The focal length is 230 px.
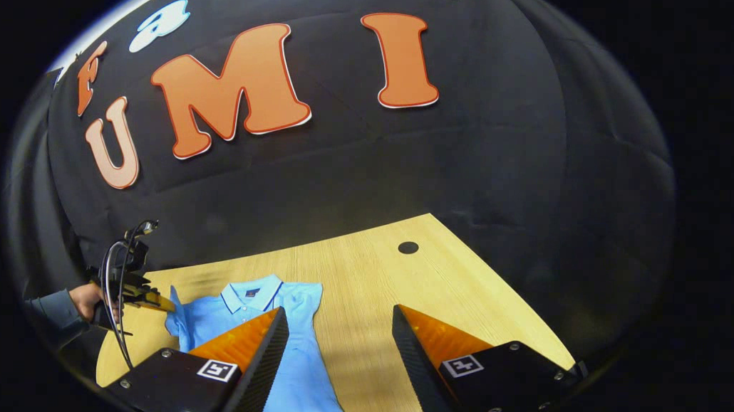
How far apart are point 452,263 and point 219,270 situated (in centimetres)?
62.9

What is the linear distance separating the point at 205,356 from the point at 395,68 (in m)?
0.592

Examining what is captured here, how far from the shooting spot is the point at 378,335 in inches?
13.16

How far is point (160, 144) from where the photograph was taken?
0.368 meters

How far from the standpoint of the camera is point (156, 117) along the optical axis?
33.1 cm

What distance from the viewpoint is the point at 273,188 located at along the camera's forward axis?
523mm

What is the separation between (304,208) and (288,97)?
31.9cm

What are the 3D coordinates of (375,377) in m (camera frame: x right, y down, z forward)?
(0.026, 0.292, 0.253)

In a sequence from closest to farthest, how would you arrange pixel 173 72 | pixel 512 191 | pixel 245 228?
pixel 173 72 < pixel 245 228 < pixel 512 191

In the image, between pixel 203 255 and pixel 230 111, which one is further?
pixel 203 255

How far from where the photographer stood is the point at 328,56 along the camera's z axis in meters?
0.392

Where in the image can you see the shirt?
(296, 392)

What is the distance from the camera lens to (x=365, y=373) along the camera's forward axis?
26.1 cm

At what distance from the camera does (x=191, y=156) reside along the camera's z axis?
16.25 inches

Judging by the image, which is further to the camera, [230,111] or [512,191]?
[512,191]

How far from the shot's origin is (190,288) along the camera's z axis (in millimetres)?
461

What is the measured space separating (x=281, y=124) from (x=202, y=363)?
0.495m

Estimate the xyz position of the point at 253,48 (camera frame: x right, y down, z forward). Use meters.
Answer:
(-0.225, -0.397, 0.335)
